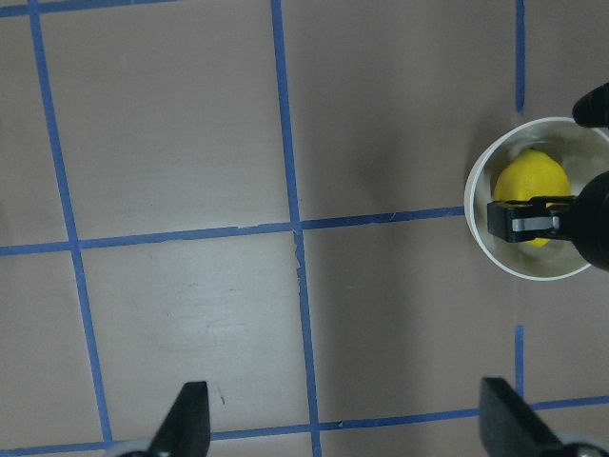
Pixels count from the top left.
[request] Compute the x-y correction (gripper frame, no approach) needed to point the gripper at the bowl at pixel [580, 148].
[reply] Right by 247 mm; up by 106 mm.
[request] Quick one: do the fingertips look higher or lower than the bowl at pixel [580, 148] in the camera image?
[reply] Lower.
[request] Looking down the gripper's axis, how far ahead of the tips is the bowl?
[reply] 276 mm.
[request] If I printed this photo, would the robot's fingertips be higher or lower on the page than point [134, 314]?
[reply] Lower.
